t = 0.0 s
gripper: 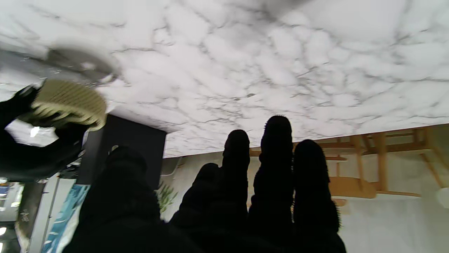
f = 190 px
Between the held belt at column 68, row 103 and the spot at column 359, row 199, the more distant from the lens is the spot at column 359, row 199.
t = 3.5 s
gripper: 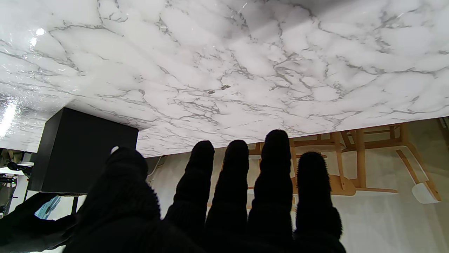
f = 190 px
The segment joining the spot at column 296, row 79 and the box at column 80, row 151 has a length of 38.5 centimeters.
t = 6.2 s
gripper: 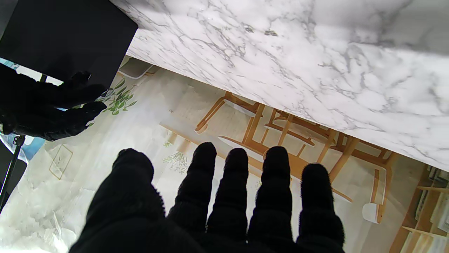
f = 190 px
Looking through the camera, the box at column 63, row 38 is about 28.1 centimeters away.
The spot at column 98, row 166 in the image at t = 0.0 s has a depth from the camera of 36.7 centimeters.
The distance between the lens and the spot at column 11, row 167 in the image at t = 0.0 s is 22.2 centimeters.
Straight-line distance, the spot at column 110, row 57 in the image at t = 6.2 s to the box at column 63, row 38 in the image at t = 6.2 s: 7.1 centimeters.
